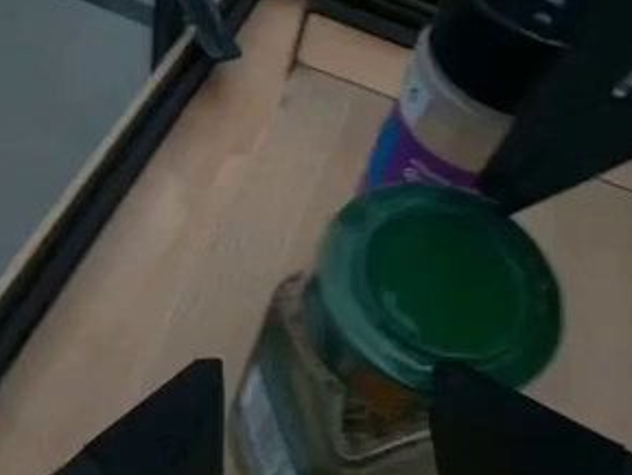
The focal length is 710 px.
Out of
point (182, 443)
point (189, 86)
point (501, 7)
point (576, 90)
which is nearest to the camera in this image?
point (182, 443)

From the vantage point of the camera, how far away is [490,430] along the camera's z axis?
84 millimetres

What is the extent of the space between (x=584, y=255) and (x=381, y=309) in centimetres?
40.8

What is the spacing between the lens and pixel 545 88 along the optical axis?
4.57 inches

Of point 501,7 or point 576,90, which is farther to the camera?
point 501,7

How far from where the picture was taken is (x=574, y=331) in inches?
17.72

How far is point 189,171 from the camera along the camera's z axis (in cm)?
44.8

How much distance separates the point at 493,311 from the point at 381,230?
0.92 inches

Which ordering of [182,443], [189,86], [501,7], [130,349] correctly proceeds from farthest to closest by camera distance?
[189,86]
[130,349]
[501,7]
[182,443]

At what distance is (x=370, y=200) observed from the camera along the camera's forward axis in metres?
0.130

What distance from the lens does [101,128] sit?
1.482 metres

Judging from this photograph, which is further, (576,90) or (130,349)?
(130,349)

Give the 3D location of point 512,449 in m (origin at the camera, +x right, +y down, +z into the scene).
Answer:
(0.022, 0.023, 0.078)

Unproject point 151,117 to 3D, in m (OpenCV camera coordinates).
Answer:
(-0.107, -0.078, 0.458)

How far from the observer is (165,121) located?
0.459 meters

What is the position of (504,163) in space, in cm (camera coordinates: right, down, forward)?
(3.0, -1.2, 11.9)

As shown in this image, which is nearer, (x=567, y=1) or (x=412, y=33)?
(x=567, y=1)

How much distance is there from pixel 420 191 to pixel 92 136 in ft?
4.705

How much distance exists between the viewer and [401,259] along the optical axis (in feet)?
0.406

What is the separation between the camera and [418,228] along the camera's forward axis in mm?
127

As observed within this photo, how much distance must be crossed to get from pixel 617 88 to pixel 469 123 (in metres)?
0.072

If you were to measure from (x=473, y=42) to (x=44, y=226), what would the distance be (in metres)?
0.289

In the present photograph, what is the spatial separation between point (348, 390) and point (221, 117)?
1.235ft
